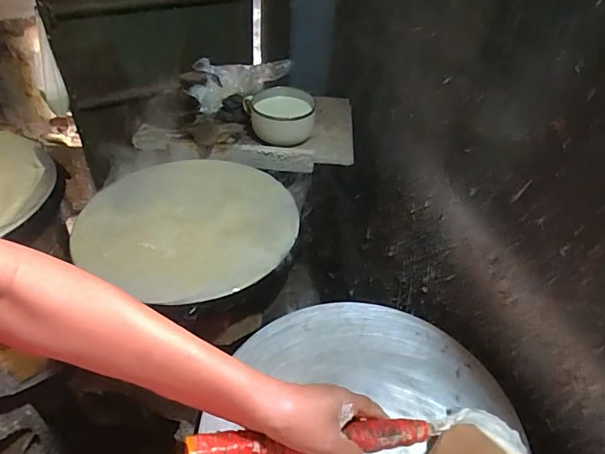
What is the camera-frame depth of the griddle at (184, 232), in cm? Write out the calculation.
Edge pixels: (71, 232), (299, 232)
True size parallel to the image plane ≈ 39.7 cm
Apparent size = 299 − 71 = 228 px
Focal length ≈ 450 px
Distance from the camera = focal length × true size ÷ apparent size = 450 × 39.7 ÷ 228 = 78.4 cm
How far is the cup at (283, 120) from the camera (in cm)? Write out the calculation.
Edge pixels: (243, 107), (315, 107)
True size parallel to the image plane ≈ 16.3 cm
Apparent size = 315 − 243 = 72 px
Distance from the camera = focal length × true size ÷ apparent size = 450 × 16.3 ÷ 72 = 101.9 cm
